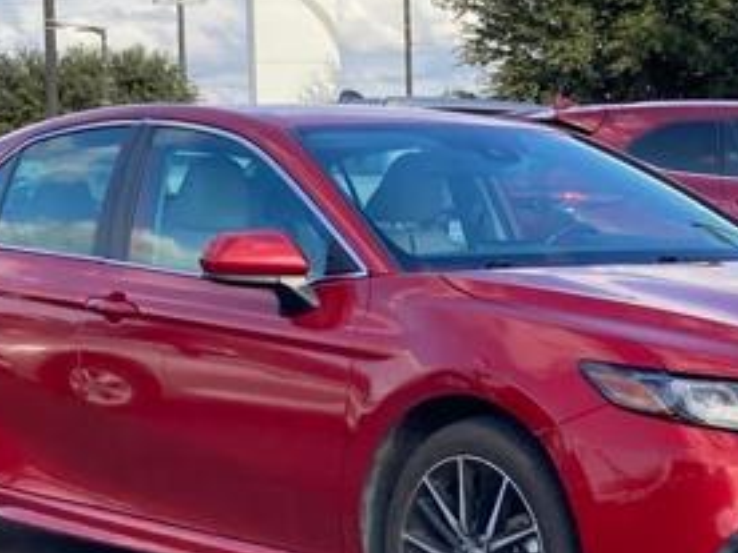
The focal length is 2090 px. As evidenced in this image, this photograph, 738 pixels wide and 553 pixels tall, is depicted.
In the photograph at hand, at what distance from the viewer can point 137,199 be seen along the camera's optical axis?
254 inches

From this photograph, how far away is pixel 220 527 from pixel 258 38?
31071mm

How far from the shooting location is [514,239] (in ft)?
19.2

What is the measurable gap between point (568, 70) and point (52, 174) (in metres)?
41.2

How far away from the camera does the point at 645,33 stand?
157 feet

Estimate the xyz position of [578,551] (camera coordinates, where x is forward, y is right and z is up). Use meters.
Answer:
(4.88, 0.49, -0.65)

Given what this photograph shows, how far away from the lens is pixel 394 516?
17.5 ft

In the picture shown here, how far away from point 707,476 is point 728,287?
819 millimetres

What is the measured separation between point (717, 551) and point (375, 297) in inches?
50.2

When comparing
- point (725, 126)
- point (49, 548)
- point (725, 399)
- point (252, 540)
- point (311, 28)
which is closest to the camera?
point (725, 399)

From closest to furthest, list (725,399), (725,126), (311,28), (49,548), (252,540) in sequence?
(725,399), (252,540), (49,548), (725,126), (311,28)

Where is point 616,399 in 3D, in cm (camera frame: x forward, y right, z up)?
(482, 58, -29)

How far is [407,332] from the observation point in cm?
532

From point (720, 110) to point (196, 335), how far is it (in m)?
7.93

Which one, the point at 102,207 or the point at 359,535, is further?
the point at 102,207

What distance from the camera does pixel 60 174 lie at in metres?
6.87

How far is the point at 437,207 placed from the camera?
589 centimetres

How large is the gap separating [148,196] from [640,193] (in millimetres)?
1508

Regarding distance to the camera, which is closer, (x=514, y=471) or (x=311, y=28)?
(x=514, y=471)

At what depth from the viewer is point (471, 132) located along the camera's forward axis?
6381mm

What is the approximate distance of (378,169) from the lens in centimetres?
598

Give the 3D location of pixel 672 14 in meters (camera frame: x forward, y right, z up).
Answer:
(48.45, 7.06, 6.10)

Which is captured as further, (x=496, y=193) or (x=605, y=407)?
(x=496, y=193)
